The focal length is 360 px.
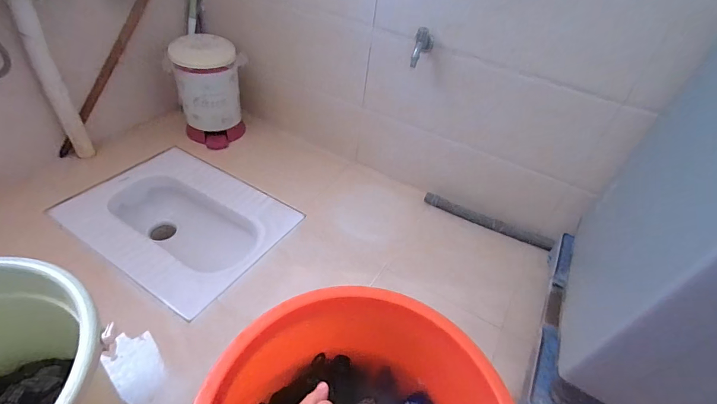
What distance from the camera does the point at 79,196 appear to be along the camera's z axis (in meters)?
1.07

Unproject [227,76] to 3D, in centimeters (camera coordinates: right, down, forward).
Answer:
(-44.2, -42.2, 120.7)

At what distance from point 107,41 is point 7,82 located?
293 mm

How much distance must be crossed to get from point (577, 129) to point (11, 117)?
1539 millimetres

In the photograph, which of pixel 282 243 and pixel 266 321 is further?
pixel 282 243

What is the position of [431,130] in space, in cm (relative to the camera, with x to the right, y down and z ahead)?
(22.5, -22.1, 111.1)

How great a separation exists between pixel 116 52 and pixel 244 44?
41.9 cm

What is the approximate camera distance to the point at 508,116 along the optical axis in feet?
3.28

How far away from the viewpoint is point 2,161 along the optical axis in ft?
3.45

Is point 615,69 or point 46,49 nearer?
point 615,69

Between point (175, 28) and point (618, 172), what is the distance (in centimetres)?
145.5

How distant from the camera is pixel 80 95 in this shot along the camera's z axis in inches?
44.08

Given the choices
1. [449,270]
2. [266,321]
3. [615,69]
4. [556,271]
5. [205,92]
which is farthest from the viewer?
[205,92]

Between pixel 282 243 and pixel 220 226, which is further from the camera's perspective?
pixel 220 226

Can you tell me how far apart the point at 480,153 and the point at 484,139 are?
4.4cm

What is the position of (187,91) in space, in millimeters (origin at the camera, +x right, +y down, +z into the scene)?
(-563, -364, 1182)

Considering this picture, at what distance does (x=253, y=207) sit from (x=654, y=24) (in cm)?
108.5

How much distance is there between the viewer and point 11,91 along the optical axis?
981mm

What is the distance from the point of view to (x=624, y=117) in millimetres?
828

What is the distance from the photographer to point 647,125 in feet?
2.60

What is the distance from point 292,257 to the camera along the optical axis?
0.95 metres

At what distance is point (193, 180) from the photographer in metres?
1.20

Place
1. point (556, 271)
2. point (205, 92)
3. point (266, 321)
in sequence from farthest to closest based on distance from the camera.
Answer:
point (205, 92), point (556, 271), point (266, 321)
